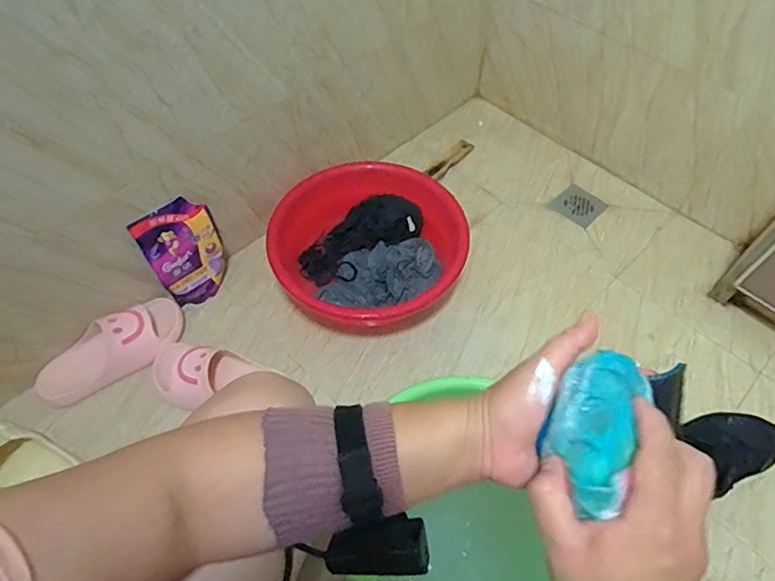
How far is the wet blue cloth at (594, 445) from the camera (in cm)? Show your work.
Endpoints: (625, 354), (578, 518)
True size ≈ 11.0 cm
Apparent size = √((625 − 578)² + (518 − 354)²) = 171 px
Focal length ≈ 500 px
Depth = focal length × true size / apparent size = 500 × 11.0 / 171 = 32.2 cm
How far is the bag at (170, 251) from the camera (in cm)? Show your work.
Endpoints: (159, 207), (213, 297)
True size ≈ 19.7 cm
Apparent size = √((213 − 159)² + (297 − 207)²) = 105 px
Depth = focal length × true size / apparent size = 500 × 19.7 / 105 = 93.8 cm
